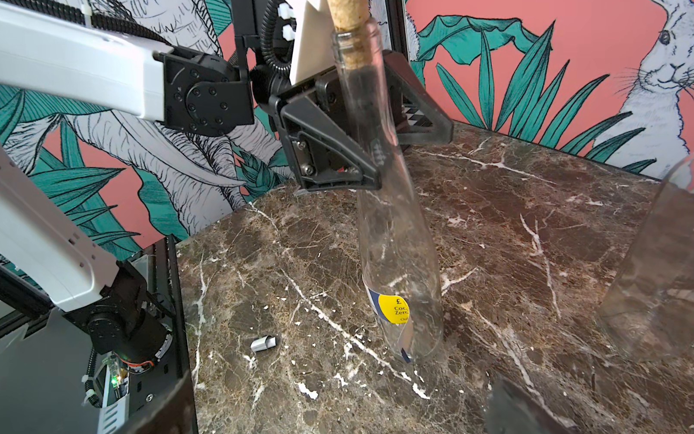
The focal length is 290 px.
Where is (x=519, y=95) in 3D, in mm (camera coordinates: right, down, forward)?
(341, -224, 596)

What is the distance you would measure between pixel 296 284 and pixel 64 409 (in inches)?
15.18

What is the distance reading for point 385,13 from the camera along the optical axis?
2.470 feet

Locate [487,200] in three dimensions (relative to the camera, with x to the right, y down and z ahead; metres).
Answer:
(0.236, -0.025, 0.500)

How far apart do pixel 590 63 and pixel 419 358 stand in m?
0.503

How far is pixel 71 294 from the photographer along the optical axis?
331 millimetres

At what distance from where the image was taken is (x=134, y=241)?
2.165ft

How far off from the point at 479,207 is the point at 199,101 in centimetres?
43.1

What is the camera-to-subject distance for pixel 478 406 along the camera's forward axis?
0.296 m

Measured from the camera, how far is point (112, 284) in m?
0.361

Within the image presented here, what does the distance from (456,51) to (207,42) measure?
0.531 metres

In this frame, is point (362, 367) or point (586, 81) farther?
point (586, 81)

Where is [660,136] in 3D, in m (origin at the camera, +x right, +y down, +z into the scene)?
(0.462, -0.110, 0.449)

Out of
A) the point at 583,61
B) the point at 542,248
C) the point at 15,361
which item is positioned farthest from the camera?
the point at 15,361

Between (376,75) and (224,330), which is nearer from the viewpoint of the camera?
(376,75)

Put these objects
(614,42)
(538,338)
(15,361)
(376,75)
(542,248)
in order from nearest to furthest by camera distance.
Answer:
(376,75)
(538,338)
(542,248)
(614,42)
(15,361)

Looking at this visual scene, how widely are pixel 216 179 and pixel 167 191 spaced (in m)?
0.108

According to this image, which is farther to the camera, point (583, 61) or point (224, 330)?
point (583, 61)

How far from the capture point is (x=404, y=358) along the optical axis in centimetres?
33.4

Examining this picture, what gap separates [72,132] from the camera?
0.529 metres

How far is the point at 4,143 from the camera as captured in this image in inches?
19.26

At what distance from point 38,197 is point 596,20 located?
2.483ft

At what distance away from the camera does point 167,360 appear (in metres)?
0.419
